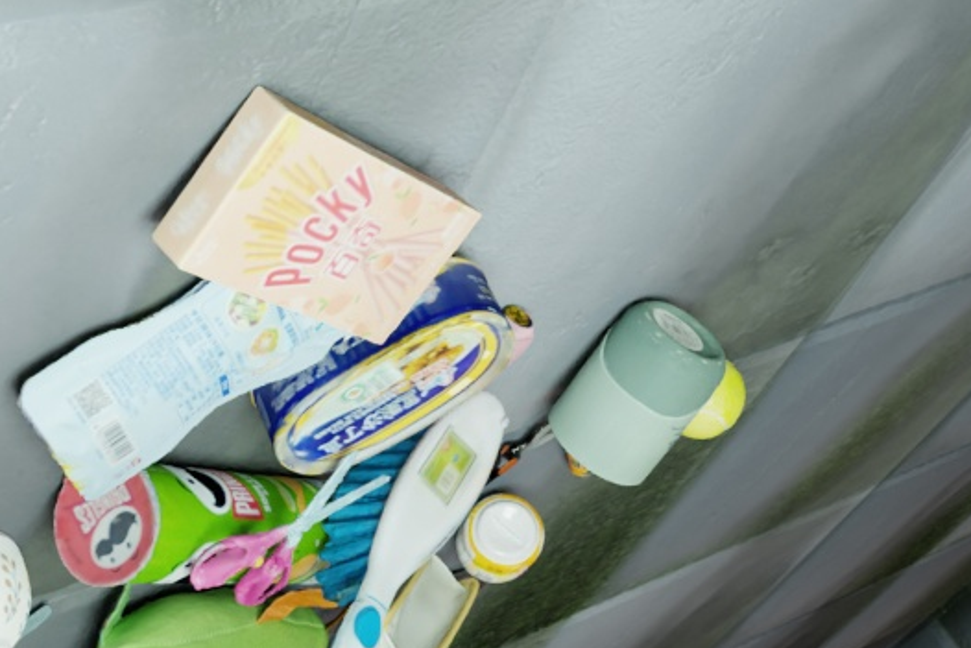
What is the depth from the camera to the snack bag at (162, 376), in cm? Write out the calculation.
Opposite edges: (62, 473), (312, 318)
Actual span across the view ≈ 14.6 cm
Span in the image = sqrt((312 - 62)^2 + (473 - 318)^2) = 294 px
Focal length ≈ 1690 px
Distance from the camera = focal length * actual span / span in the image = 1690 * 14.6 / 294 = 83.9 cm
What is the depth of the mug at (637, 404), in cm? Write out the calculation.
Opposite edges: (694, 317), (582, 471)
Actual span across the view ≈ 13.1 cm
Span in the image = sqrt((694 - 582)^2 + (471 - 317)^2) = 190 px
Distance from the camera = focal length * actual span / span in the image = 1690 * 13.1 / 190 = 116.5 cm
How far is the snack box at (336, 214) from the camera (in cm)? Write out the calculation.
Opposite edges: (198, 165), (424, 291)
Actual span across the view ≈ 11.9 cm
Span in the image = sqrt((424 - 198)^2 + (291 - 165)^2) = 259 px
Distance from the camera = focal length * actual span / span in the image = 1690 * 11.9 / 259 = 77.6 cm
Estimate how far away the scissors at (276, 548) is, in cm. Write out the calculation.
Opposite edges: (208, 588), (394, 469)
Actual span across the view ≈ 12.4 cm
Span in the image = sqrt((394 - 208)^2 + (588 - 469)^2) = 221 px
Distance from the camera = focal length * actual span / span in the image = 1690 * 12.4 / 221 = 94.8 cm
